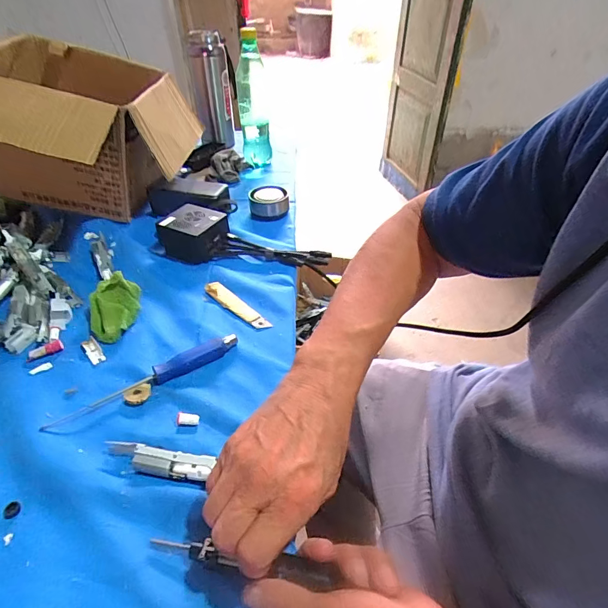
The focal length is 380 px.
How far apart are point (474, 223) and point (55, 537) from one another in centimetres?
40.3

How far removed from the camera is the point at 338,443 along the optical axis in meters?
0.263

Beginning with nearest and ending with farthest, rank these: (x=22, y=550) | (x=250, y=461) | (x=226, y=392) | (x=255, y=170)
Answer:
(x=250, y=461) < (x=22, y=550) < (x=226, y=392) < (x=255, y=170)

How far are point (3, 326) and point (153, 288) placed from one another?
6.34 inches

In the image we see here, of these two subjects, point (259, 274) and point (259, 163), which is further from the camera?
point (259, 163)

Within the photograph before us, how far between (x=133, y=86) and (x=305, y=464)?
2.491 feet

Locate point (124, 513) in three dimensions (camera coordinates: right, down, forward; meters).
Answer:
(-0.137, 0.159, 0.289)

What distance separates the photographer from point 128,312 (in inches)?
17.34

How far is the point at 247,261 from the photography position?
1.780ft

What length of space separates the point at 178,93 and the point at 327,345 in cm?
58.7

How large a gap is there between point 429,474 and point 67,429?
35.5cm

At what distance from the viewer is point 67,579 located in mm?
261

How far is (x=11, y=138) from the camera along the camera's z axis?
0.442 meters

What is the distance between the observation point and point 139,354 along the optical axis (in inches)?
16.10

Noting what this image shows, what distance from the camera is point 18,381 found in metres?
0.384

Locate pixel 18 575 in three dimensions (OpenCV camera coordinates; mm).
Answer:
(-196, 187, 261)

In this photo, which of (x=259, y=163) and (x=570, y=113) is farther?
(x=259, y=163)

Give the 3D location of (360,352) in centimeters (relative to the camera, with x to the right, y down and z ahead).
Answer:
(4.5, 3.8, 29.8)

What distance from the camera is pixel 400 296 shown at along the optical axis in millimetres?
346

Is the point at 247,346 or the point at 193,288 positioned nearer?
the point at 247,346

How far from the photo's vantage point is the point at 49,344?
0.414 metres

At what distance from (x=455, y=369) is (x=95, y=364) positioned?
41.7 centimetres

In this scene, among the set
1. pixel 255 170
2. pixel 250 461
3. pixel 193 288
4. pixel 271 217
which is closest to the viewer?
pixel 250 461
